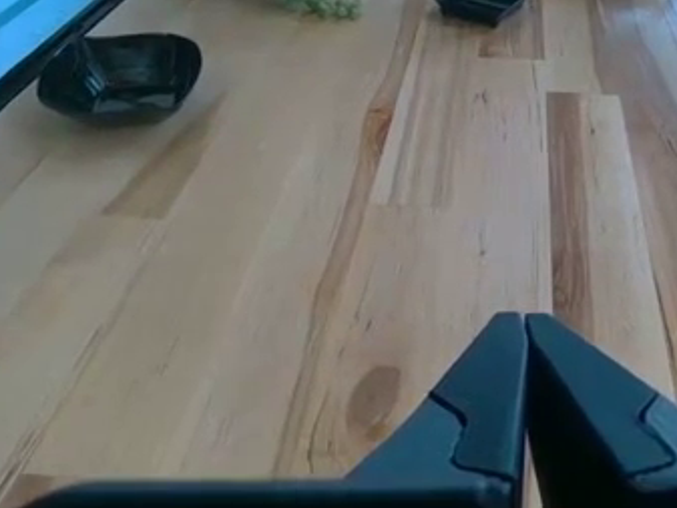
How far back from the lens is pixel (282, 97)?
A: 39.8cm
B: 60.4cm
C: 26.2cm
D: 91.5cm
-> A: 39.8cm
How far back from the lens is pixel (31, 179)?
A: 36.0cm
B: 19.1cm
-> A: 36.0cm
How far back from the lens is pixel (527, 296)?
A: 26.4cm
B: 47.2cm
-> A: 26.4cm
How far back from the lens is pixel (113, 322)?
A: 28.3cm
B: 278.2cm
C: 129.9cm
D: 60.6cm
-> A: 28.3cm
How far back from the lens is pixel (597, 448)?
A: 12.6cm
B: 3.1cm
C: 6.2cm
D: 1.5cm
-> C: 6.2cm
How far back from the lens is pixel (555, 312)?
A: 12.3cm
B: 110.8cm
C: 53.2cm
D: 25.6cm
-> D: 25.6cm
Tell me the distance between the camera and pixel (579, 324).
A: 13.0cm
B: 47.7cm
C: 24.9cm
D: 6.8cm
-> C: 24.9cm
